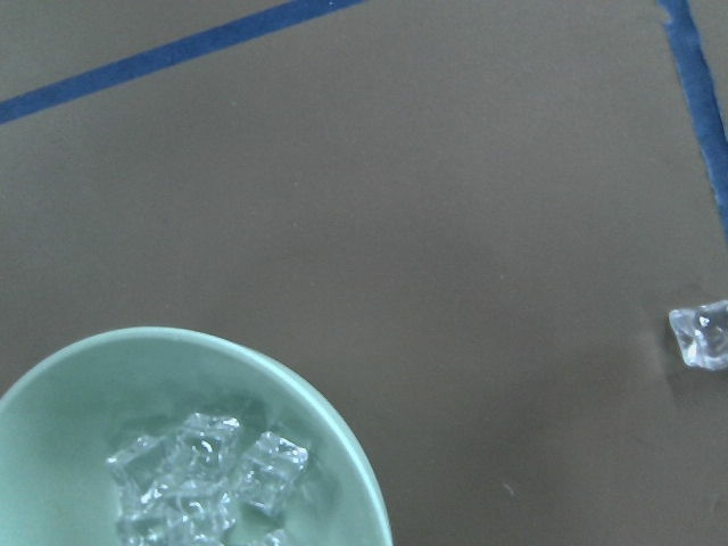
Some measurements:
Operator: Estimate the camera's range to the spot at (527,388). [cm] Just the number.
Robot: 18.2
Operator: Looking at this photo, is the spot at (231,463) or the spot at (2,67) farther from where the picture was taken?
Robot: spot at (2,67)
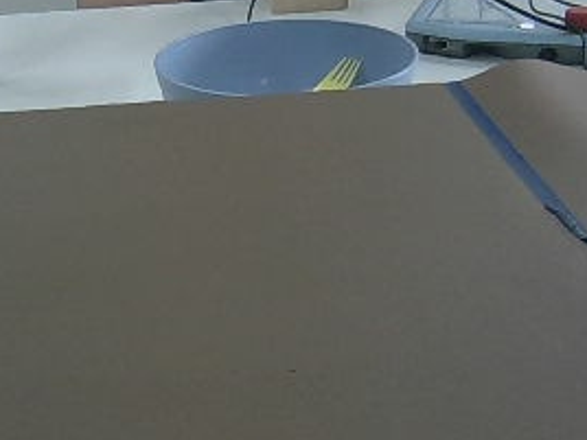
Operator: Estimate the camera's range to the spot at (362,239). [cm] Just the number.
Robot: 48.6
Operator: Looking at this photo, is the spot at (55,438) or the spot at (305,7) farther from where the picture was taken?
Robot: spot at (305,7)
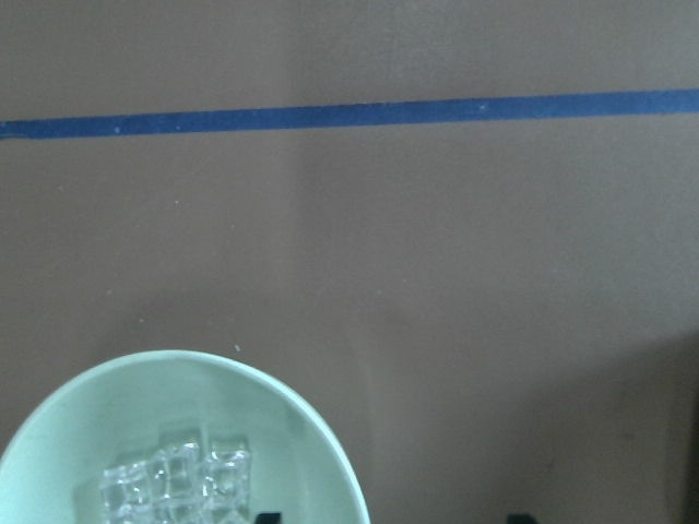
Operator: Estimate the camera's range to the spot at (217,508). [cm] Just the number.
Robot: 21.5
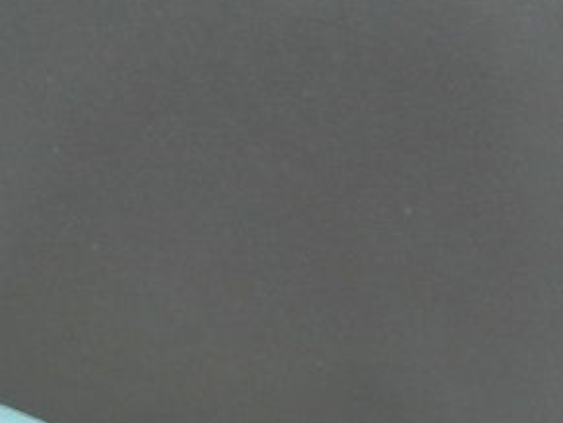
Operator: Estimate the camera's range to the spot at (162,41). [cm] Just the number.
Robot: 19.8
